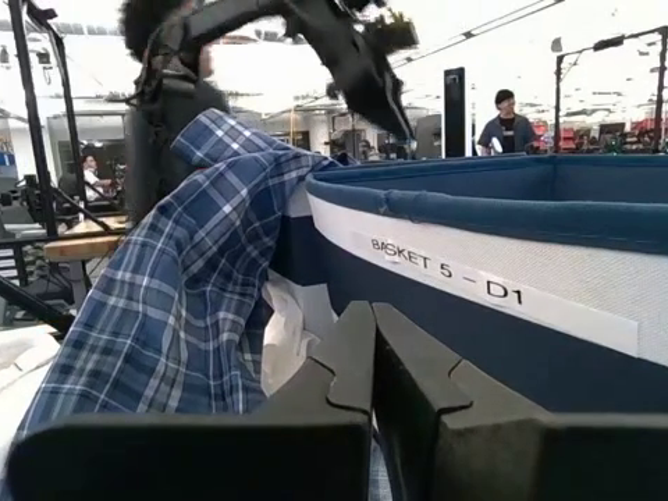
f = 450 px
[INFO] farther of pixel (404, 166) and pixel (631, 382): pixel (404, 166)
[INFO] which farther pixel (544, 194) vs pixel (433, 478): pixel (544, 194)
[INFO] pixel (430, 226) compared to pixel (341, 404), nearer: pixel (341, 404)
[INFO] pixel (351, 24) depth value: 0.535 m
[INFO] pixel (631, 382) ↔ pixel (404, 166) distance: 0.297 m
